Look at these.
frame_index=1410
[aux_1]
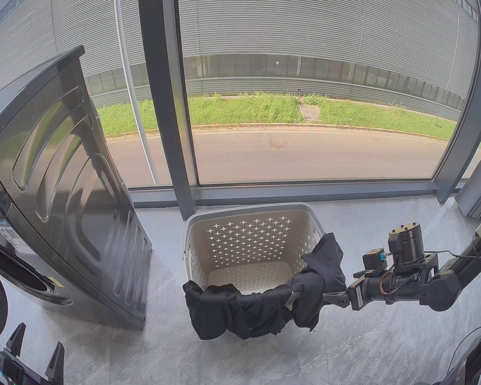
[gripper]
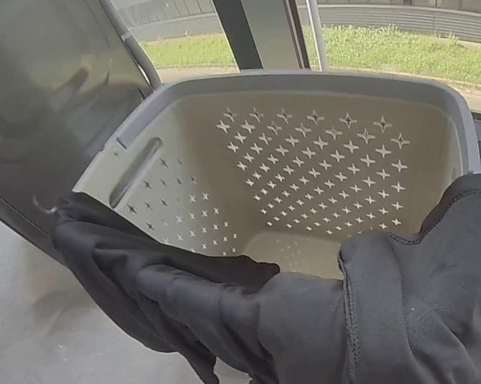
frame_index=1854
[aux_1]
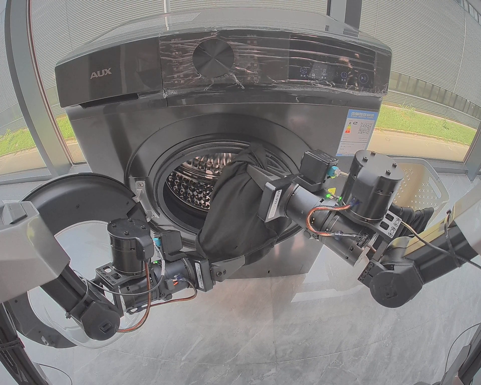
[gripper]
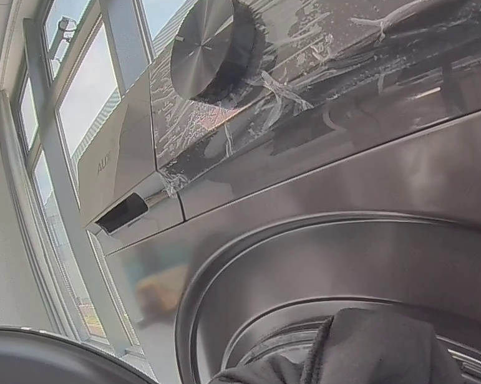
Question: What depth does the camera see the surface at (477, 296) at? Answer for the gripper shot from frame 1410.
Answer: about 0.139 m

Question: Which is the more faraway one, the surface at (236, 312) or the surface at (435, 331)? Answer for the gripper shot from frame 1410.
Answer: the surface at (236, 312)

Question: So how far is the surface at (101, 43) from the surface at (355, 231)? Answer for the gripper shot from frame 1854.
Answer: about 2.098 m

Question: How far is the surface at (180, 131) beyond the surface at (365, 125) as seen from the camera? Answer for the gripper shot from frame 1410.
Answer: about 0.128 m

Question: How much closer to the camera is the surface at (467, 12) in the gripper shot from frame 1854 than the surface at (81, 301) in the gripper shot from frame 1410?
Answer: 0.661 m

